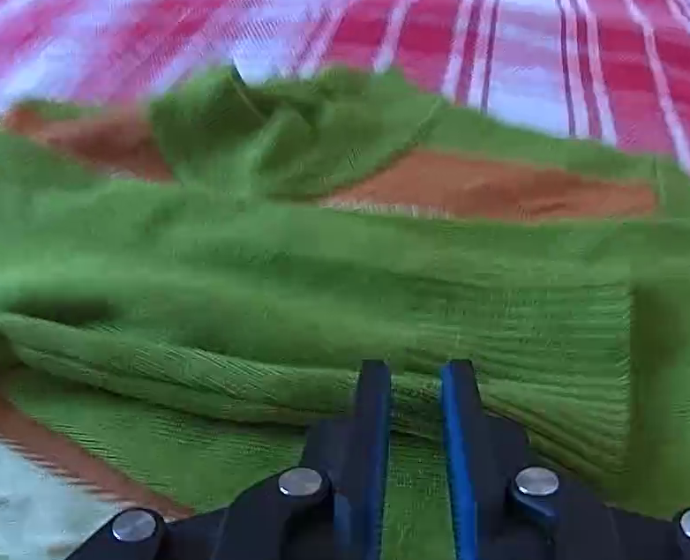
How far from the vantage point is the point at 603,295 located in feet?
0.478

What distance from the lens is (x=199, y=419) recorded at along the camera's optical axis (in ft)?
0.489

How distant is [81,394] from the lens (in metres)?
0.156

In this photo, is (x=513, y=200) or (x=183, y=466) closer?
(x=183, y=466)

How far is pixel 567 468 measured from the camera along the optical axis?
12.5 centimetres

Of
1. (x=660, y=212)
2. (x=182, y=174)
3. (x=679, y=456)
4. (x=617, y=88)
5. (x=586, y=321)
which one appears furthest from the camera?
(x=617, y=88)

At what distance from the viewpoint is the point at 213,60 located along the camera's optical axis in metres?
0.303

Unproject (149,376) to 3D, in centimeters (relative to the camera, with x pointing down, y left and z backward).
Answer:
(2.8, 5.7, -14.9)

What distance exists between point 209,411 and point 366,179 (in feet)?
0.374

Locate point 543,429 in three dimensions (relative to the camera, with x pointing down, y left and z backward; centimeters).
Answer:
(3.9, -4.9, -12.7)

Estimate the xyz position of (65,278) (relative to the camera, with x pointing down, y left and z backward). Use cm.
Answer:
(0.1, 9.8, -17.1)

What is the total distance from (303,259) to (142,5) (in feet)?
1.059

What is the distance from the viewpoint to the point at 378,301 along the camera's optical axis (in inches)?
6.47

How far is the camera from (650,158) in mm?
209

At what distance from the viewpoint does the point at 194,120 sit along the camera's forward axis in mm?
230

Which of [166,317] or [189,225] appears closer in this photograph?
[166,317]

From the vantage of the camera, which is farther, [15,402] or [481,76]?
[481,76]

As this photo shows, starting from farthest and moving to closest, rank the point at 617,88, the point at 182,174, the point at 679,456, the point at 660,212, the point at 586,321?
the point at 617,88
the point at 182,174
the point at 660,212
the point at 586,321
the point at 679,456

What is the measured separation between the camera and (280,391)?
0.143 metres

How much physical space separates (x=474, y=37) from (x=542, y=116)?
0.281 ft

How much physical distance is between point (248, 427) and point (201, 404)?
0.015m

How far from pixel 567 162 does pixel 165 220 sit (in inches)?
6.48

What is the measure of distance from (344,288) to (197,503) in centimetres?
7.8
